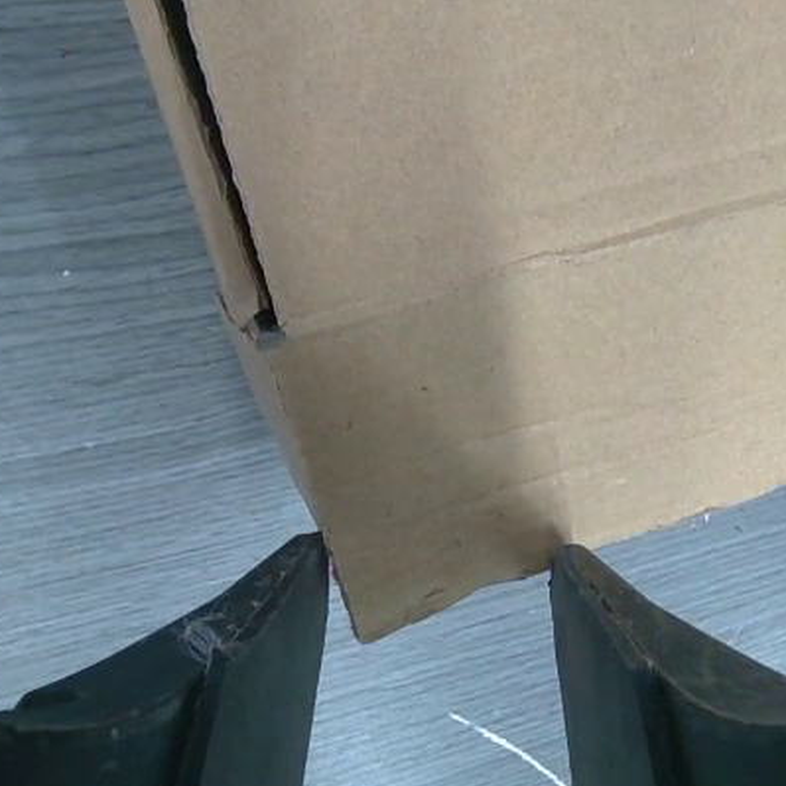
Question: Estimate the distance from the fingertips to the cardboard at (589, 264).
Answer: Around 60 millimeters, I'd say.

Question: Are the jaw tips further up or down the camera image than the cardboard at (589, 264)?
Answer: In the camera image, the jaw tips appear further down.

